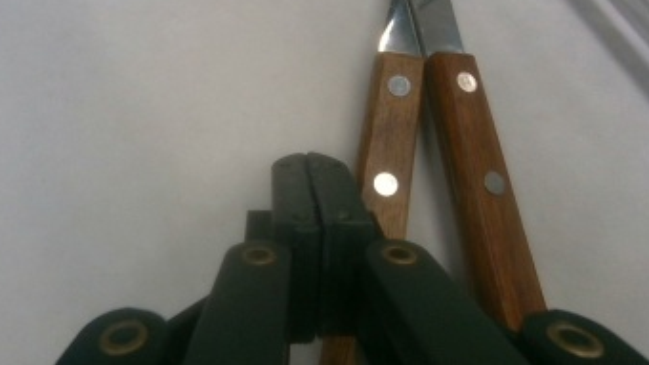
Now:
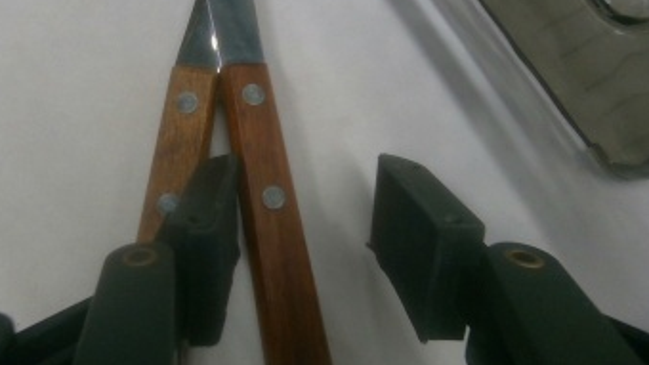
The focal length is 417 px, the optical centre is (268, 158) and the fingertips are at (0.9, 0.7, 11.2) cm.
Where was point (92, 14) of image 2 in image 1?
[279, 4]
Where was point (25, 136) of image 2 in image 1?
[217, 117]
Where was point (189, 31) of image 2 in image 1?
[390, 20]
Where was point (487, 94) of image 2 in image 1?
out of view
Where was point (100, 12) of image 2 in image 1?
[287, 3]
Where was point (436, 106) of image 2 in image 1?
[631, 107]
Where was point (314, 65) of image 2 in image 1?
[505, 62]
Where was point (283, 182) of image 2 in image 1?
[500, 169]
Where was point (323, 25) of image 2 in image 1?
[510, 25]
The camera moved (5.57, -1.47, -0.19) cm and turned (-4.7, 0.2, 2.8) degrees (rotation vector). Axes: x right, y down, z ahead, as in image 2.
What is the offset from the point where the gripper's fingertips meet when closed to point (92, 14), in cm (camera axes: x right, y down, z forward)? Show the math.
In image 1: (279, 4)
Lens distortion: small
With the camera's turn undone = (279, 4) rotated by (4.7, -0.2, -2.8) degrees = (269, -36)
Disparity in x = 269 − 92 = 177 px
Pixels from centre = 269 − 268 = 1 px
Depth = (focal length × move right − pixels from centre × move ahead) ÷ disparity = (417 × 5.57 − 1 × (-0.19)) ÷ 177 = (2322.69 − (-0.19)) ÷ 177 = 2322.88 ÷ 177 = 13.1 cm
Right of the camera = (x − centre x) × depth ÷ focal length = (92 − 268) × 13.1 ÷ 417 = -5.5 cm
Down from the camera = (y − centre y) × depth ÷ focal length = (14 − 158) × 13.1 ÷ 417 = -4.5 cm
From the fingertips = (right, down, depth) − fingertips = (-5.5, -4.5, 13.1) − (0.9, 0.7, 11.2) = (-6.4, -5.2, 1.9) cm
Between the fingers? no
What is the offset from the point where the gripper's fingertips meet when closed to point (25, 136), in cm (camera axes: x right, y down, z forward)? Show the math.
In image 1: (217, 117)
Lens distortion: small
With the camera's turn undone = (217, 117) rotated by (4.7, -0.2, -2.8) degrees = (212, 85)
Disparity in x = 212 − 25 = 187 px
Pixels from centre = 212 − 268 = -56 px
Depth = (focal length × move right − pixels from centre × move ahead) ÷ disparity = (417 × 5.57 − (-56) × (-0.19)) ÷ 187 = (2322.69 − 10.64) ÷ 187 = 2312.05 ÷ 187 = 12.4 cm
Right of the camera = (x − centre x) × depth ÷ focal length = (25 − 268) × 12.4 ÷ 417 = -7.2 cm
Down from the camera = (y − centre y) × depth ÷ focal length = (136 − 158) × 12.4 ÷ 417 = -0.7 cm
From the fingertips = (right, down, depth) − fingertips = (-7.2, -0.7, 12.4) − (0.9, 0.7, 11.2) = (-8.1, -1.4, 1.2) cm
Between the fingers? no
